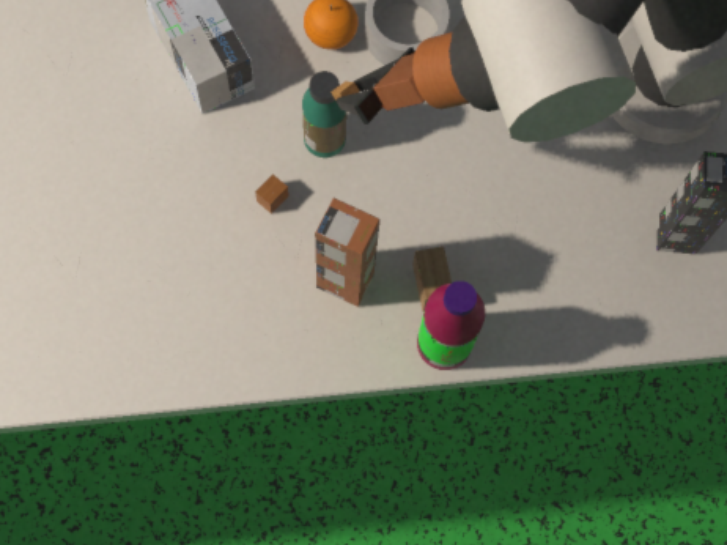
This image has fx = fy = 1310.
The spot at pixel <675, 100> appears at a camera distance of 1.34 m.
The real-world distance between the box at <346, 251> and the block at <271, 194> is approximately 0.19 m.
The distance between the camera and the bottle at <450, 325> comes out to 1.22 m.
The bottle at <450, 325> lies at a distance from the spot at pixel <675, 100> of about 0.35 m.
